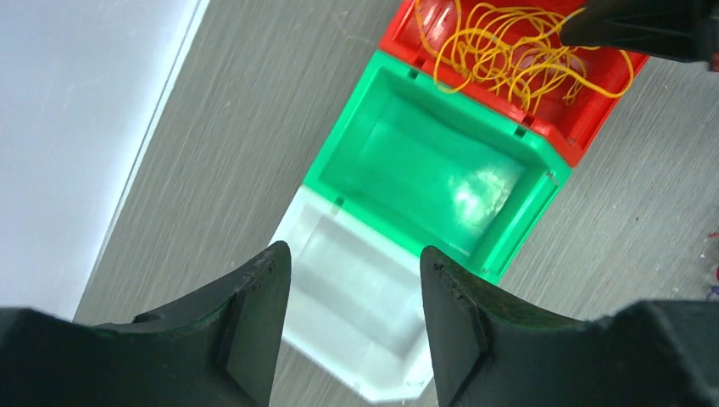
Give the depth of the white bin at [365, 314] relative to the camera. In centimetres, please. Answer in a sentence.
=> The distance between the lens and the white bin at [365, 314] is 37.1 centimetres.
Distance, the white bin at [365, 314] to the spot at [537, 240], in centimetres? Answer in a sentence.
=> The real-world distance between the white bin at [365, 314] and the spot at [537, 240] is approximately 17.9 centimetres.
Of the two, the spot at [537, 240] and the spot at [222, 246], which one is farther back? Answer in a sentence.
=> Out of the spot at [537, 240] and the spot at [222, 246], the one further from the camera is the spot at [222, 246].
What is the true 3D distance from the spot at [49, 62] to the spot at [320, 50], in centimetres? Answer in a sentence.
=> The actual distance between the spot at [49, 62] and the spot at [320, 50] is close to 23.3 centimetres.
Given the spot at [320, 50] and the spot at [147, 291], return the one closer to the camera. Answer in a sentence.
=> Comparing how far the spot at [320, 50] and the spot at [147, 291] are from the camera, the nearer is the spot at [320, 50].
How far away does the spot at [242, 221] sit from the point where this was shot, in centimetres? Answer in a sentence.
=> The estimated depth of the spot at [242, 221] from the camera is 39.8 centimetres.
distance camera the spot at [49, 62]
In centimetres, please. Answer in a sentence.
=> The spot at [49, 62] is at a depth of 30.6 centimetres.
At what distance from the camera does the spot at [361, 117] appear, in centimetres? Answer in a sentence.
=> The range from the camera to the spot at [361, 117] is 30.5 centimetres.
